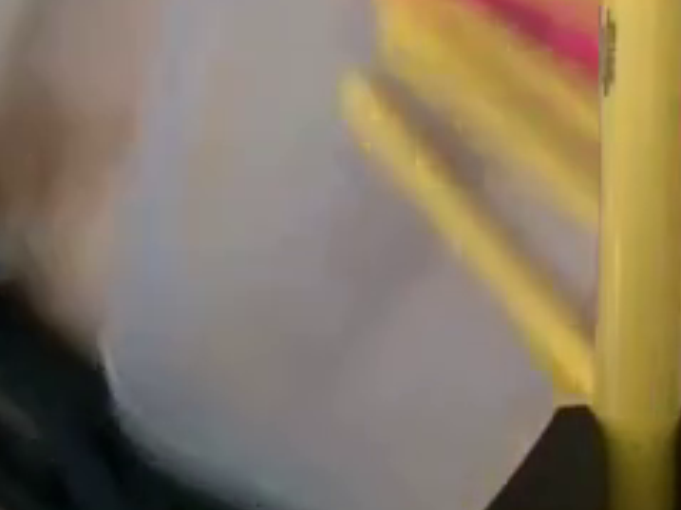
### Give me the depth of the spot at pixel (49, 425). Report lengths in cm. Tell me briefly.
33.4 cm.

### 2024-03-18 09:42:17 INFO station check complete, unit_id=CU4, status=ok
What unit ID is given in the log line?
The unit ID is CU4.

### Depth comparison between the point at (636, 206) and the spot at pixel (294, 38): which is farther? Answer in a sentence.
The spot at pixel (294, 38), it's more distant.

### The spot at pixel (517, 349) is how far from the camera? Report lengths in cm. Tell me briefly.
Roughly 27.1 cm.

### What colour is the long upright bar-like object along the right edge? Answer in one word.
Yellow

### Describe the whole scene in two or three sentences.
A smooth upright yellow shape runs down the right side, with blurry slanted yellow bars beside it and a patch of pink near the top. The middle is a pale grey area with no clear detail. On the left there is a blurry brownish and beige area above a dark shape, and another dark shape sits at the lower right.

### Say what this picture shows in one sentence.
It is a blurry close-up of yellow bar-shaped objects on the right, with a pale grey area in the middle and dark shapes in the lower corners.

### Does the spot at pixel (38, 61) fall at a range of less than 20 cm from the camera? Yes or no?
no

